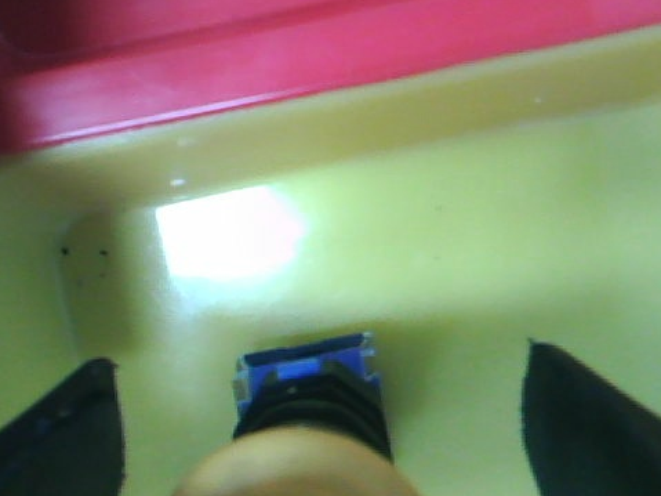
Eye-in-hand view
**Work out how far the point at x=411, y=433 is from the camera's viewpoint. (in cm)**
Approximately 16.4 cm.

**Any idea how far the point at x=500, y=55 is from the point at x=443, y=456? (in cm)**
It comes to 9.3 cm.

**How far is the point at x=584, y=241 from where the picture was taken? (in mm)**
160 mm or so.

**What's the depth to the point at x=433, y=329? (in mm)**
I'd estimate 163 mm.

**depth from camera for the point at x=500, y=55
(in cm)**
I'd say 12.7 cm.

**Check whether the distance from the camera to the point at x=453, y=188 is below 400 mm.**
Yes.

